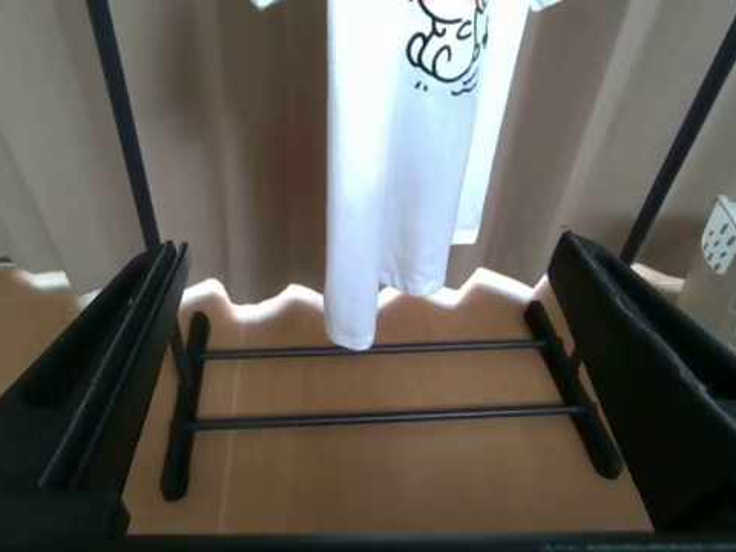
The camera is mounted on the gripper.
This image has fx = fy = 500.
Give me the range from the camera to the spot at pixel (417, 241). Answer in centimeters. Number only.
71.6
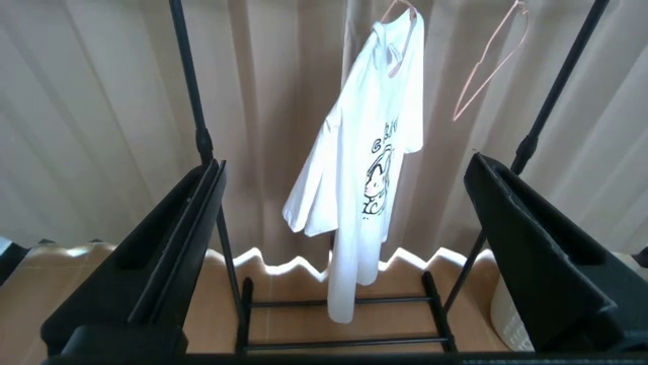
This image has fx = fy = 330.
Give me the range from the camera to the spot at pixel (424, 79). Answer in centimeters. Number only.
93.0
